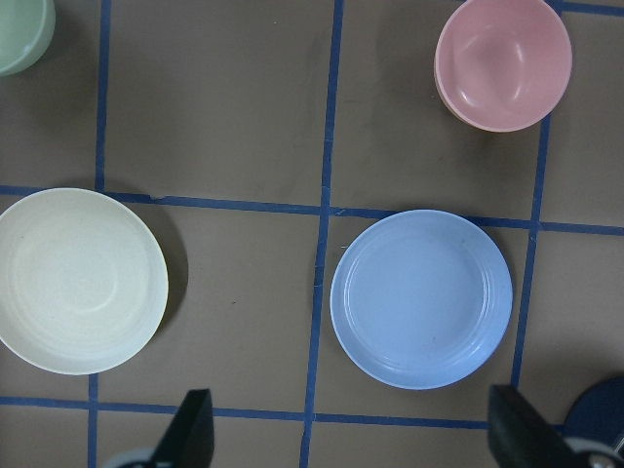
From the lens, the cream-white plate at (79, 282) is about 0.495 meters away.
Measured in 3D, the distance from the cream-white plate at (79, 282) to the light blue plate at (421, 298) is 0.380 meters.
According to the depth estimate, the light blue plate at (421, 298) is 0.515 meters from the camera.
